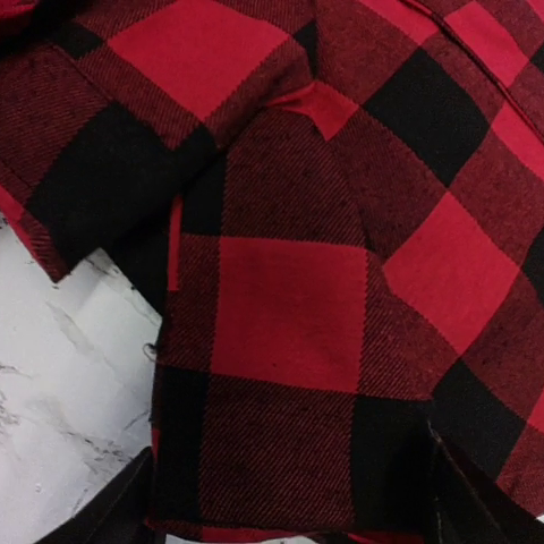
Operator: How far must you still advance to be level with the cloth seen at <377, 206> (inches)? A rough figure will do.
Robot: Approx. 2 inches.
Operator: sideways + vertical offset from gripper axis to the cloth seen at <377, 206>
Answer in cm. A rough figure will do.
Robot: Shift 3 centimeters to the right and 5 centimeters up.
